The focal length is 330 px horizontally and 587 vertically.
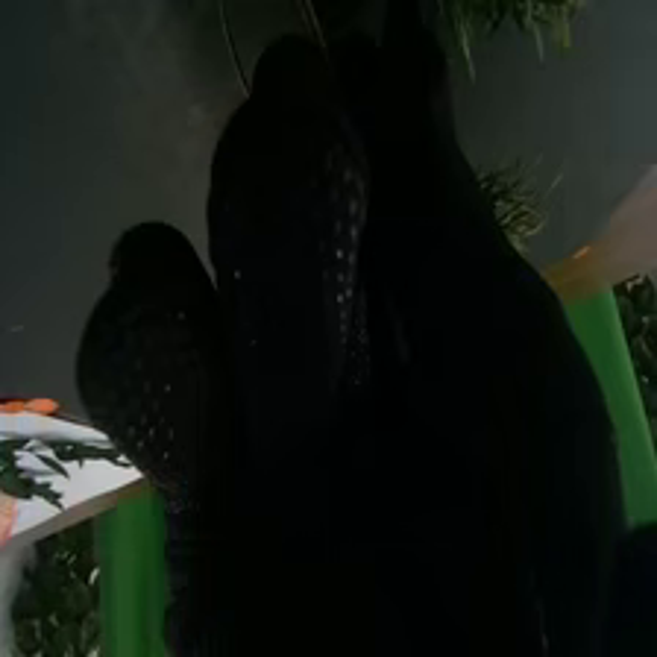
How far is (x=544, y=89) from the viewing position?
156mm

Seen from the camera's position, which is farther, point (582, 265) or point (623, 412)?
point (623, 412)

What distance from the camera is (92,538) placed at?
2.51 metres

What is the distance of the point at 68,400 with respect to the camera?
215 mm

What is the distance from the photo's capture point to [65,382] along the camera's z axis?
0.20 metres

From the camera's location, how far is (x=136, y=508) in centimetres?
128.2

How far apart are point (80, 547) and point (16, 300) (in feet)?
10.09

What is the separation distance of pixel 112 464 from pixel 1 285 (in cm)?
21.6

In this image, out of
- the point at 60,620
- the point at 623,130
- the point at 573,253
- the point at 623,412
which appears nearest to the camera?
the point at 623,130

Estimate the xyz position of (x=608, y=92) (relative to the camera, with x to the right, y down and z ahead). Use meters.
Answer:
(0.145, -0.069, 0.172)

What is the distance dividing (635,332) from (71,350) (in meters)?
2.95

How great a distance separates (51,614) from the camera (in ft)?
7.74

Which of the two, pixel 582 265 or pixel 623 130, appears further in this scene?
pixel 582 265

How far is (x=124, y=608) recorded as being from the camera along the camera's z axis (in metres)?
1.22

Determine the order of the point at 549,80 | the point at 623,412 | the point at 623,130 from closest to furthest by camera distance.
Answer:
the point at 549,80 < the point at 623,130 < the point at 623,412

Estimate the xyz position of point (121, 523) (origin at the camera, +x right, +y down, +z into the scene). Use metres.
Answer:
(-0.810, 0.428, 1.268)

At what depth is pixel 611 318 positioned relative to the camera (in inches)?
45.07

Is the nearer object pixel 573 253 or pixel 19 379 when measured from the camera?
pixel 19 379

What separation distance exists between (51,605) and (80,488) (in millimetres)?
2872

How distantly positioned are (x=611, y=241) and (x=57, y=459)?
51.1cm

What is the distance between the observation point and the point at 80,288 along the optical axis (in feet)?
0.51

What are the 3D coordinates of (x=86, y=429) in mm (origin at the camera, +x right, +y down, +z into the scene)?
(-188, 45, 252)

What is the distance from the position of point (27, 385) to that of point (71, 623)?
301.6 centimetres
